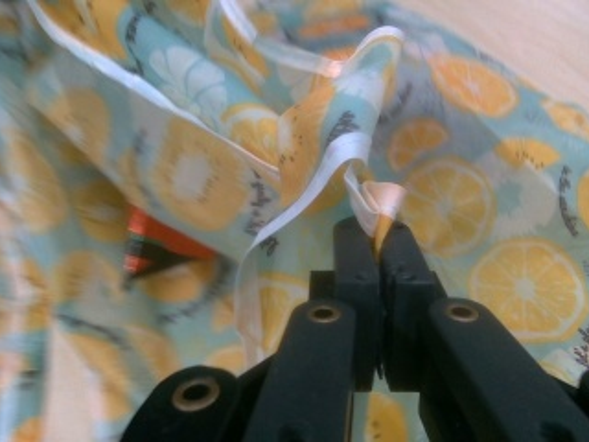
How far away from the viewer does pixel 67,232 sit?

About 0.251 m

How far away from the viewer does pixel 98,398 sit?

About 0.206 m

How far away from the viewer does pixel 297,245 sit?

About 0.141 m

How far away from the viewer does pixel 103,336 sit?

About 0.222 m

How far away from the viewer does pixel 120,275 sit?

About 0.240 m

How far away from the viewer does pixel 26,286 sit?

About 0.243 m

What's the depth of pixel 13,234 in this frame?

About 0.262 m

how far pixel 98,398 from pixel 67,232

About 0.100 m

